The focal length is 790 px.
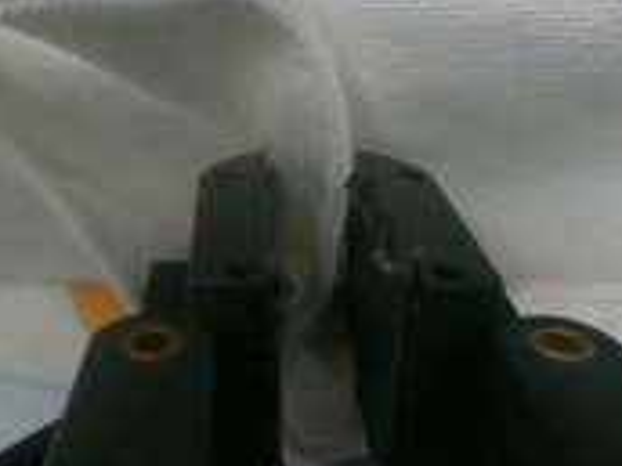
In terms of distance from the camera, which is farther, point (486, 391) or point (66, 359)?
point (66, 359)

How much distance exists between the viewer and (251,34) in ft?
0.266

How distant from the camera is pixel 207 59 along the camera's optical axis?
0.280 ft

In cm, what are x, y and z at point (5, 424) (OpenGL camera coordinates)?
(-4.1, -2.6, -10.4)

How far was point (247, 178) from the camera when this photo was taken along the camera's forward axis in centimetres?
8.8

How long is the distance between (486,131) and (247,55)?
0.029 meters

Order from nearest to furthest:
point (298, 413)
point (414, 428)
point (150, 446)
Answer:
1. point (150, 446)
2. point (414, 428)
3. point (298, 413)

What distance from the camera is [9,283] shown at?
0.347 ft

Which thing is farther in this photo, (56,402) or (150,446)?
(56,402)

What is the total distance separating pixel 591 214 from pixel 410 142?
25 millimetres

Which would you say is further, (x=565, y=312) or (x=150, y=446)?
(x=565, y=312)

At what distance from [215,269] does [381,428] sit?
0.078 feet

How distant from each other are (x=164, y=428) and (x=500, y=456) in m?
0.032

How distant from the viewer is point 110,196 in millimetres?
99

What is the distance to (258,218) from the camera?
0.082 meters

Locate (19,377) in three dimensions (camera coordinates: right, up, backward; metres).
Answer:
(-0.040, -0.020, -0.104)

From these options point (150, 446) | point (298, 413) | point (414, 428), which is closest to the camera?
point (150, 446)

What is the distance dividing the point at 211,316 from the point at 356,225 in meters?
0.024

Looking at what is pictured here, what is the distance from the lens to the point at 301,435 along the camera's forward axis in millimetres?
99

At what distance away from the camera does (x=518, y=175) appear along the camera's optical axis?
0.096 m

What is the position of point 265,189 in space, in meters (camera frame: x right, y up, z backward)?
(-0.005, 0.005, -0.086)

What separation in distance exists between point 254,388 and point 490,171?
0.040 meters

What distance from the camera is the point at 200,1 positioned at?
0.075 metres
